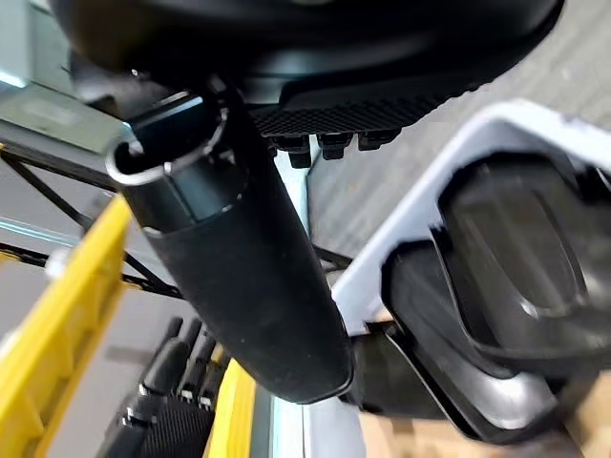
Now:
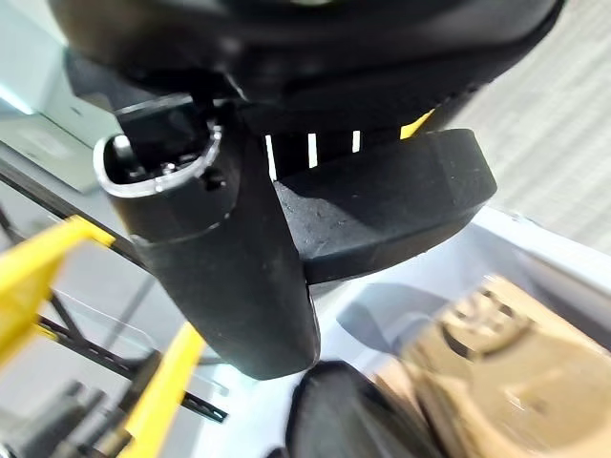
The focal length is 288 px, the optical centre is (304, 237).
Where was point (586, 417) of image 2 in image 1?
out of view
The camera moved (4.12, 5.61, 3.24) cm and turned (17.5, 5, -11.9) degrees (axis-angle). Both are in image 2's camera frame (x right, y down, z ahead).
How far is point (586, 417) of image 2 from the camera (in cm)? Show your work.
Same point in image 1: out of view, so can't triangulate
Estimated depth ≈ 18.5 cm
